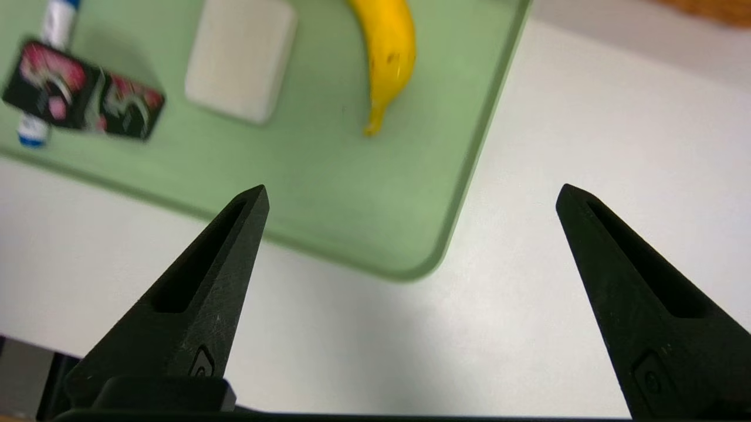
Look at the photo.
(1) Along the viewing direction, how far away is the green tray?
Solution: That's 29.9 cm.
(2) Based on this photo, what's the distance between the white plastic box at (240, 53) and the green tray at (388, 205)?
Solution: The distance is about 15.1 cm.
